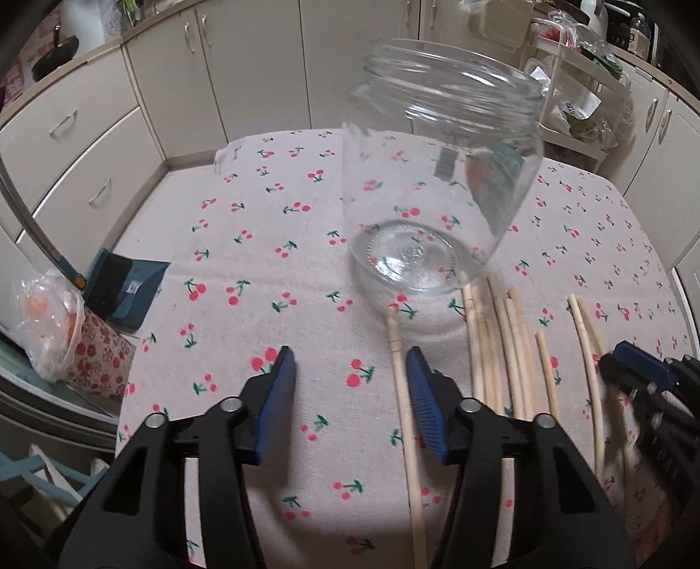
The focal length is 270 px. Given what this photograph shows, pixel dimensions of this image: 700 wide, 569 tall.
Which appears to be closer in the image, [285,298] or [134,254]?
[285,298]

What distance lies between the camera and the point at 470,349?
0.392 feet

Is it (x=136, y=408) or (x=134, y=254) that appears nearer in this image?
(x=136, y=408)

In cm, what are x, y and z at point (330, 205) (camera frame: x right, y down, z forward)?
(-1.2, -5.1, 16.8)

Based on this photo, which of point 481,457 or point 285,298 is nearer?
point 481,457

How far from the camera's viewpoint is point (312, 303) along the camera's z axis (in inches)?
5.21

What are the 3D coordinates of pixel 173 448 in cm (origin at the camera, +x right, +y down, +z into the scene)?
(-5.1, 4.8, 5.6)

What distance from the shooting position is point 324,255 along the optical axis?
5.80 inches

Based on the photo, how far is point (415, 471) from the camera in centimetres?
8.9

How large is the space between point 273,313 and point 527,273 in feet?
0.500

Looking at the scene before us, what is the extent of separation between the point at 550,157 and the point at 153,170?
1.660 metres

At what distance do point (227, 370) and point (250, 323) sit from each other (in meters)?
0.026

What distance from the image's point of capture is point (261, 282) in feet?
0.449

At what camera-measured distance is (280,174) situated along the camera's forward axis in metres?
0.189

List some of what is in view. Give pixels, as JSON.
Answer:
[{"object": "blue dustpan", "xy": [127, 289]}, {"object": "plastic bag", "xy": [52, 324]}]

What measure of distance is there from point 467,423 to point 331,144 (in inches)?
8.93

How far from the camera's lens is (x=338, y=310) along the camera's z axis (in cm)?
13.1

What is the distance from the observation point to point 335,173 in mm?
188
